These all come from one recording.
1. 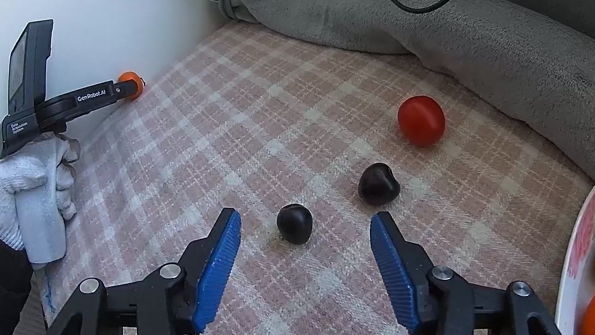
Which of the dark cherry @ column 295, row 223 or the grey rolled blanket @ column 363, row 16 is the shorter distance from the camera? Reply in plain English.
In the depth comparison of the dark cherry @ column 295, row 223 and the grey rolled blanket @ column 363, row 16, the closer one is the dark cherry.
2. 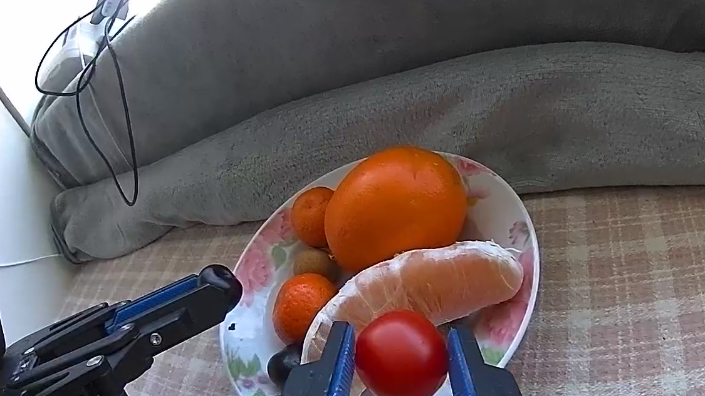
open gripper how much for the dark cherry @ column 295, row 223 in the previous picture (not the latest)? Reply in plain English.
The real-world width of the dark cherry @ column 295, row 223 in the previous picture (not the latest) is close to 2.0 cm.
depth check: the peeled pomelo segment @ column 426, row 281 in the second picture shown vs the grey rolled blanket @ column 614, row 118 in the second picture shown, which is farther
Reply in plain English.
Comparing the grey rolled blanket @ column 614, row 118 in the second picture shown and the peeled pomelo segment @ column 426, row 281 in the second picture shown, the more distant object is the grey rolled blanket.
